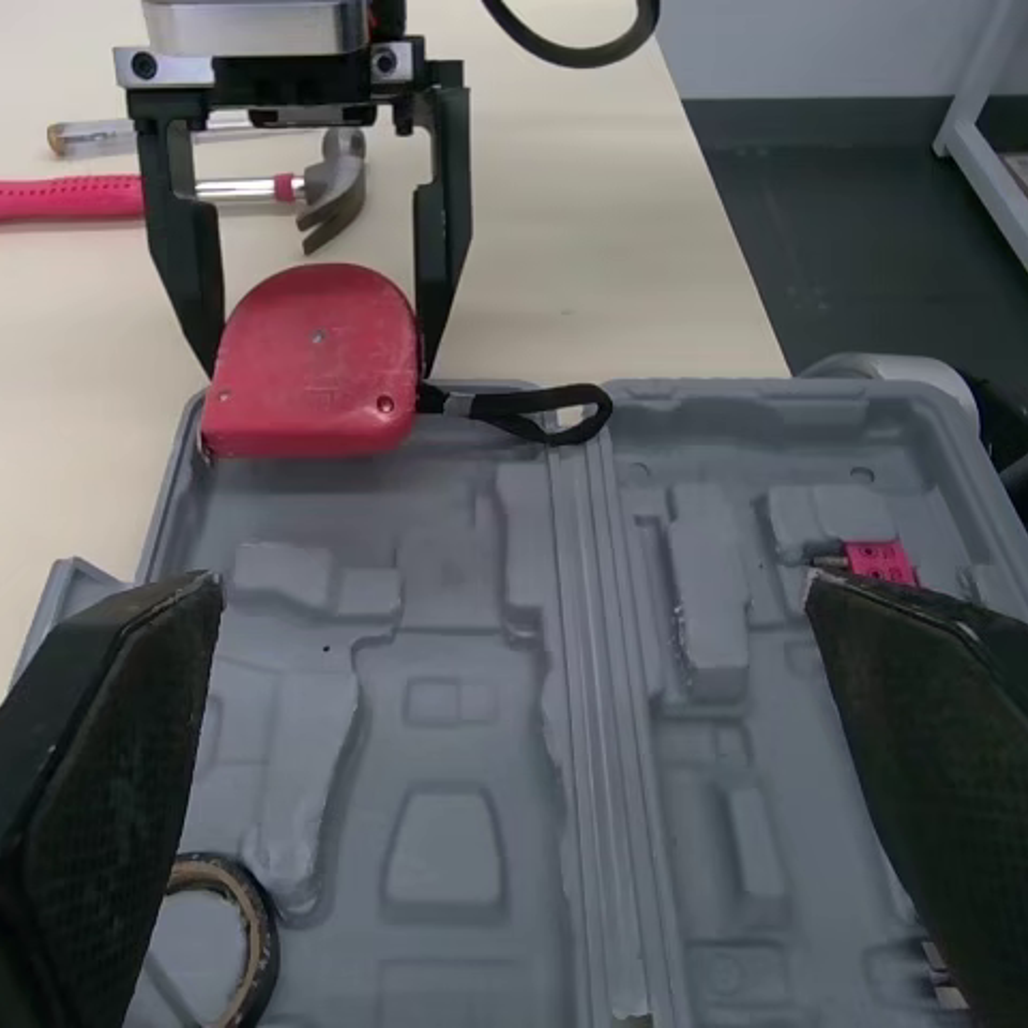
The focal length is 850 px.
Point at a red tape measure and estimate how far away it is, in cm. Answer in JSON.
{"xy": [309, 369], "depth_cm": 22.8}
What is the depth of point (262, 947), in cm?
18.0
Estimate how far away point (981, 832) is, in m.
0.070
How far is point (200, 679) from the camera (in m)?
0.092
